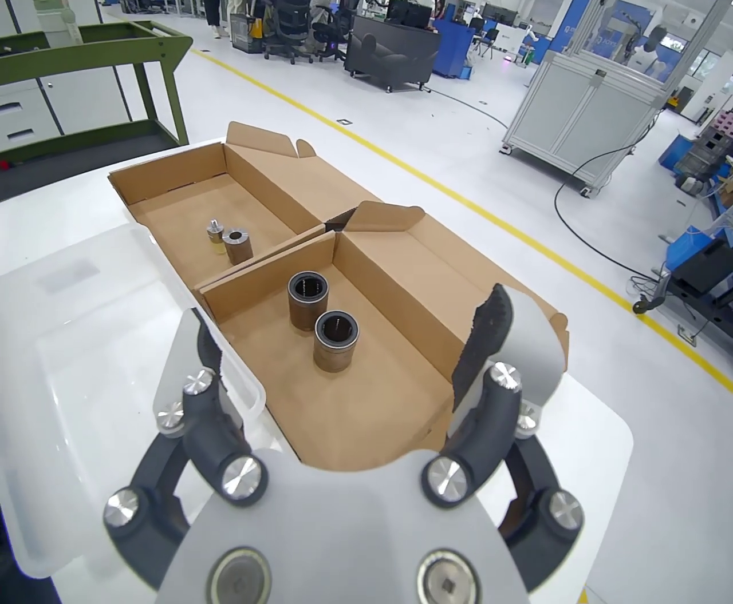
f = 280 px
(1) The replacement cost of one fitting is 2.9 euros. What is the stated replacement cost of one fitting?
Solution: The stated replacement cost of one fitting is 2.9 euros.
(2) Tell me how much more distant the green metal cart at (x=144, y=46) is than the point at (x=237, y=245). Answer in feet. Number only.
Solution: 0.8
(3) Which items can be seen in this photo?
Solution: The photo shows two open cardboard boxes, several metal cylindrical parts, a translucent plastic bin, a green cart, office chairs and a gripper.
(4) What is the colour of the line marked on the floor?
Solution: Yellow
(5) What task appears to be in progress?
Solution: Sorting metal parts into containers
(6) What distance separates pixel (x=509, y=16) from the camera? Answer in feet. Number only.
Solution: 22.1
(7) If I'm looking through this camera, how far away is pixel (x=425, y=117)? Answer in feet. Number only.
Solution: 9.5
